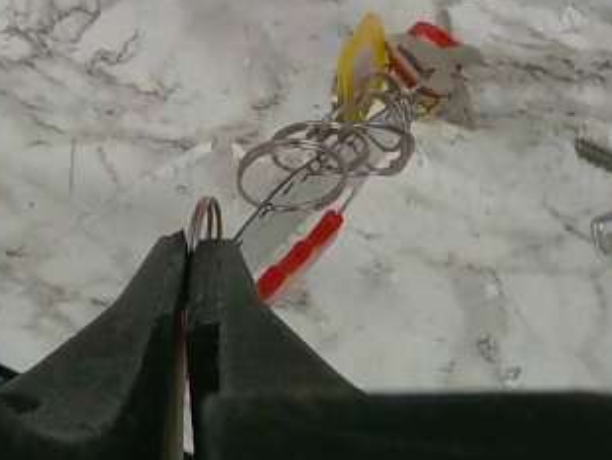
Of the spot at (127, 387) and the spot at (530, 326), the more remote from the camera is the spot at (530, 326).
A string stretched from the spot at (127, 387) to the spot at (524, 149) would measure twenty-nine centimetres.
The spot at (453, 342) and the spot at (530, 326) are four centimetres apart.
